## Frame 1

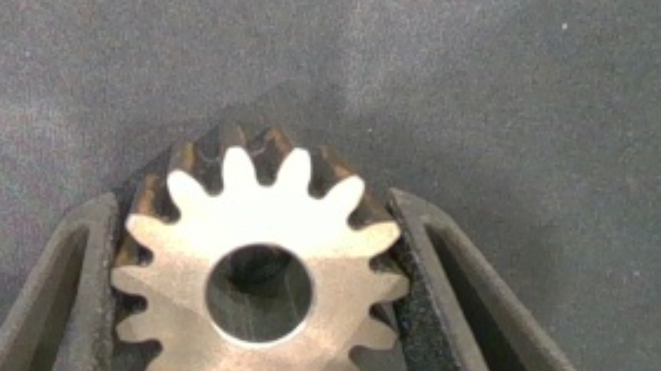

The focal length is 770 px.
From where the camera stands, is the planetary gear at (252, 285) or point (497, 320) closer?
point (497, 320)
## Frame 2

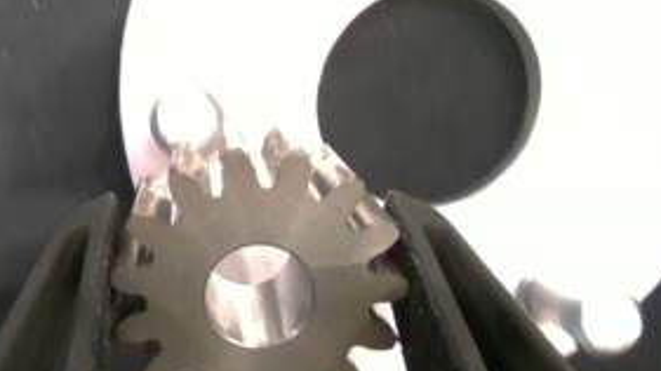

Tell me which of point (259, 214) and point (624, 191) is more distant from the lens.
point (624, 191)
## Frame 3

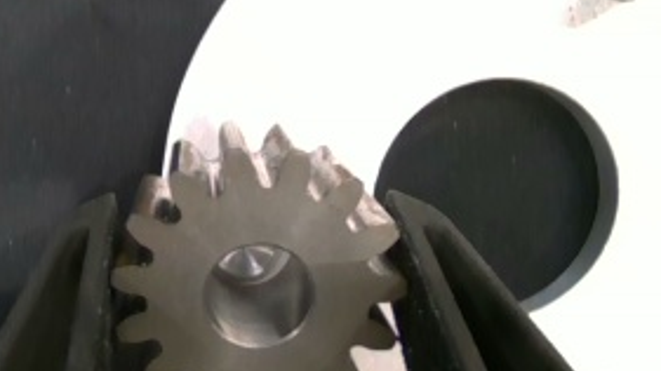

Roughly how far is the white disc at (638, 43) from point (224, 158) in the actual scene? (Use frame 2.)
11.8 centimeters
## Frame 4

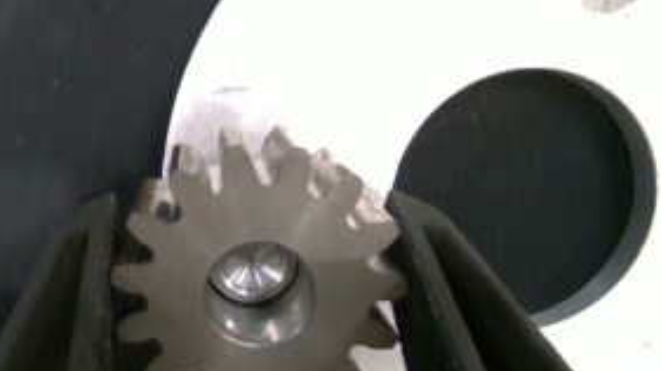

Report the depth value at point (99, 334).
8.6 centimeters
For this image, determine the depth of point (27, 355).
8.2 centimeters
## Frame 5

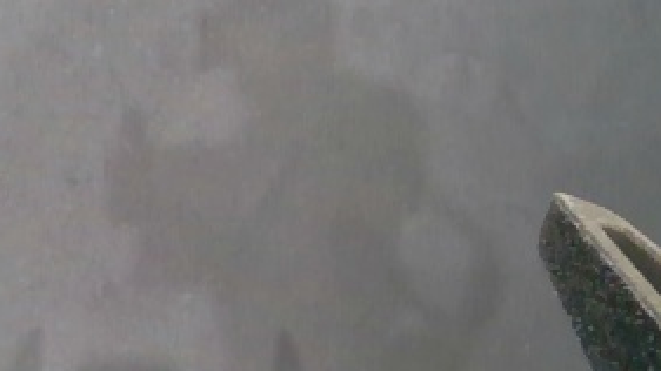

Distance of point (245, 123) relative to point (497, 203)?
11.7 centimeters
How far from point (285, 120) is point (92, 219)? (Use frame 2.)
7.6 centimeters
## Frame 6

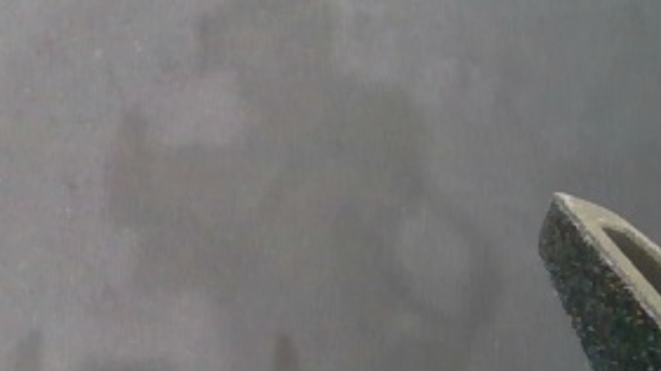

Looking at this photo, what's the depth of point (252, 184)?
32.7 centimeters
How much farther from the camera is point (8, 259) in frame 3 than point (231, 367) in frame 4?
4.9 centimeters
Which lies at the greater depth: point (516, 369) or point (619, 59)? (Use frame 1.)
point (619, 59)
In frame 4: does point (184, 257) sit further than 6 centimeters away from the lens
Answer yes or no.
yes
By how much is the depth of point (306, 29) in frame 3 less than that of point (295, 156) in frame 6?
17.9 centimeters
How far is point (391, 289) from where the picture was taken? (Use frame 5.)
33.8 centimeters
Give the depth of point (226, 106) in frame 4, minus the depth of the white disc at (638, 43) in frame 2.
-4.5 centimeters
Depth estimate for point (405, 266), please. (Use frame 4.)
10.9 centimeters
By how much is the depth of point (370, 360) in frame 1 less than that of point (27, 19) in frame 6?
17.8 centimeters
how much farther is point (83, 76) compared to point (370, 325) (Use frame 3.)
4.4 centimeters
